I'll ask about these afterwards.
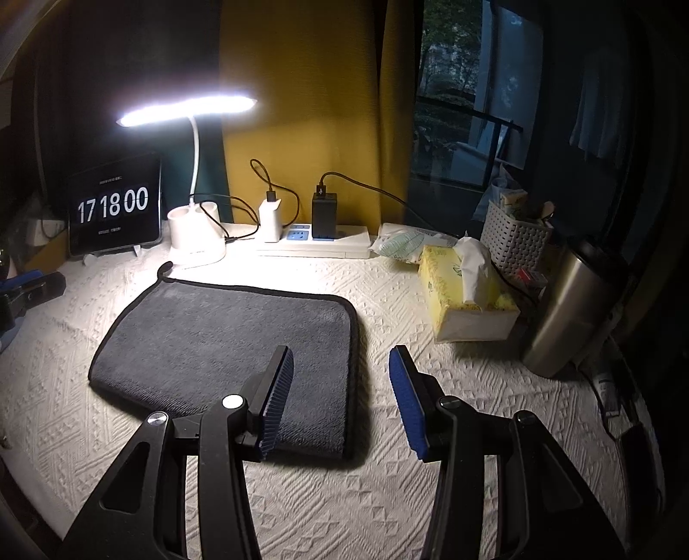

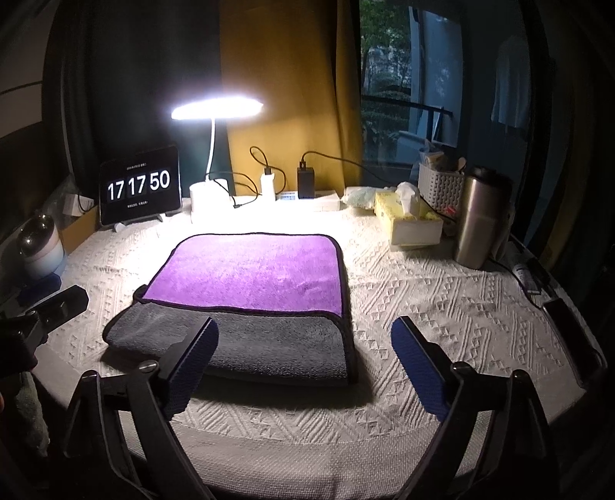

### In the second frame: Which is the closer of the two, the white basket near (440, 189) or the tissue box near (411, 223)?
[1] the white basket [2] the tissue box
[2]

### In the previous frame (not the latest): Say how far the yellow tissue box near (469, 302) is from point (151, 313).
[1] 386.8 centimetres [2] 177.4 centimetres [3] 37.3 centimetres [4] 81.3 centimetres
[3]

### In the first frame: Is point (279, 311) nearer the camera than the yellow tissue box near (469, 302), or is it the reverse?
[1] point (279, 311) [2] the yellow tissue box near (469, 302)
[2]

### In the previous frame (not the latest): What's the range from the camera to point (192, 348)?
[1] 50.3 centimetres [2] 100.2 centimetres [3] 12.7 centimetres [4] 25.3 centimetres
[4]

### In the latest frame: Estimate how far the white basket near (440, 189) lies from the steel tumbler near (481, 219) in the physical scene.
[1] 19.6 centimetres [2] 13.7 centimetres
[1]

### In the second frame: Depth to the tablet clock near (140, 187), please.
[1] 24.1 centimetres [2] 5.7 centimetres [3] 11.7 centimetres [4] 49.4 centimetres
[4]

